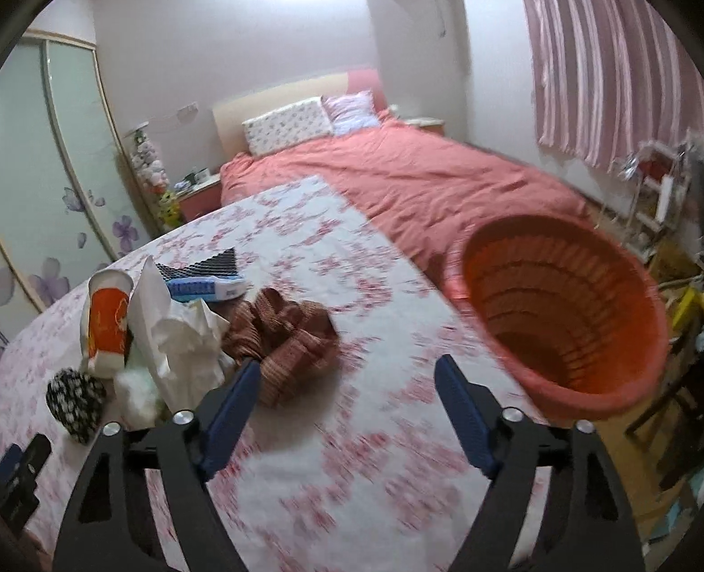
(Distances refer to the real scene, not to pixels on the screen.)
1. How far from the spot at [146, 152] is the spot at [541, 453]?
243.9 cm.
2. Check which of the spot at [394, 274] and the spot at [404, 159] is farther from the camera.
The spot at [404, 159].
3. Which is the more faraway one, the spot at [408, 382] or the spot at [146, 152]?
The spot at [146, 152].
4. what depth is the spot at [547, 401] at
14.0 cm.
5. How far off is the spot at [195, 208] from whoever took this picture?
181.4 cm.
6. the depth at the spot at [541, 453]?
5.4 cm.
